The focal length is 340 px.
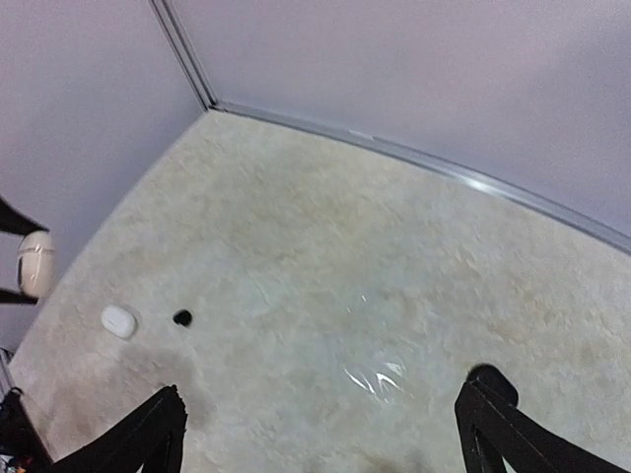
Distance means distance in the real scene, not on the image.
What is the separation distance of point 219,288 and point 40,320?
1.317 feet

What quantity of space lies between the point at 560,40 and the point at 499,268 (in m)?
0.28

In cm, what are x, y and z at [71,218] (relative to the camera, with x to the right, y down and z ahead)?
(-48.4, -3.3, 54.2)

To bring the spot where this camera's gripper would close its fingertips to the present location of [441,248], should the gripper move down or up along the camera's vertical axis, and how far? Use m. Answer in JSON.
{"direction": "up", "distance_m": 0.035}

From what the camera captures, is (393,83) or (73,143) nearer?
(393,83)

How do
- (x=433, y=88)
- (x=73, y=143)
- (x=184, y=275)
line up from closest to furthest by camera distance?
(x=433, y=88) → (x=184, y=275) → (x=73, y=143)

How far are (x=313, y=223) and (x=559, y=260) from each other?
1.124 ft

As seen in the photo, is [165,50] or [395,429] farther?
[165,50]

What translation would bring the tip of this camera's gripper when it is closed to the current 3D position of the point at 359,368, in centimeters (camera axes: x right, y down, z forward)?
(4.6, 9.5, 25.8)

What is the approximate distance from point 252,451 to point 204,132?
0.58m

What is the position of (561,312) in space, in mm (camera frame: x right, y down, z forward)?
(297, 95, 326)

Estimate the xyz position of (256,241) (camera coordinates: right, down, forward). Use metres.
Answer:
(-0.084, 0.010, 0.467)

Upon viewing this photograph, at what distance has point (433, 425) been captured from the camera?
0.984ft

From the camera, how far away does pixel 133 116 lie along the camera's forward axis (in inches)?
23.05

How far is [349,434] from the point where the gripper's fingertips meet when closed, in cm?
27.3

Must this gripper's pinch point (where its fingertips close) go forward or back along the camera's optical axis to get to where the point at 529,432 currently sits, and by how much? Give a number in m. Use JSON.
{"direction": "back", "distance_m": 0.035}

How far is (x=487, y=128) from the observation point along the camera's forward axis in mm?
395

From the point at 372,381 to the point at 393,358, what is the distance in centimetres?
3.6

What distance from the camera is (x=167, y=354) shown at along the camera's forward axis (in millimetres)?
400

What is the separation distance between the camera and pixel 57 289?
1.650 feet

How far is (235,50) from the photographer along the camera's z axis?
541 millimetres

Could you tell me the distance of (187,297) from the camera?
44.1 cm

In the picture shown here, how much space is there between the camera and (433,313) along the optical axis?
1.201ft

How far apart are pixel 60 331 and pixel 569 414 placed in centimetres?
75.2

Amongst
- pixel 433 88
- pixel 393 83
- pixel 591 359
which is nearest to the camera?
pixel 591 359

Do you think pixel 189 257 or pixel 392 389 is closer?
pixel 392 389

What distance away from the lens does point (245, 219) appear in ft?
1.62
